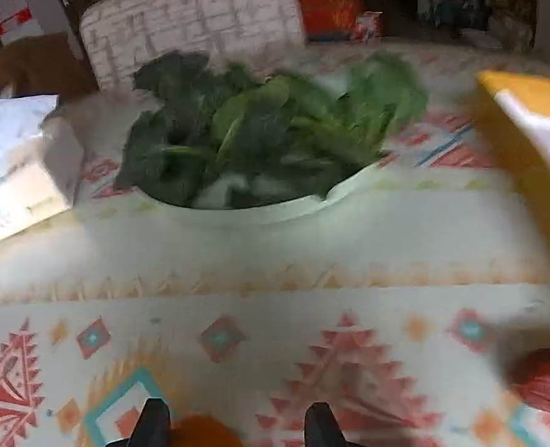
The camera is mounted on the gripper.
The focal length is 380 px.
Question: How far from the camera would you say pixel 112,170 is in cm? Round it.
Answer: 29 cm.

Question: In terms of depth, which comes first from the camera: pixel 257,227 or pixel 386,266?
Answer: Pixel 386,266.

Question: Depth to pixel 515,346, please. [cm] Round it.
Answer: 13 cm.

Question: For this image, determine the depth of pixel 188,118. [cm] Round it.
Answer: 21 cm.

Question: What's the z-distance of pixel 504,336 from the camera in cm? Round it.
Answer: 14 cm.

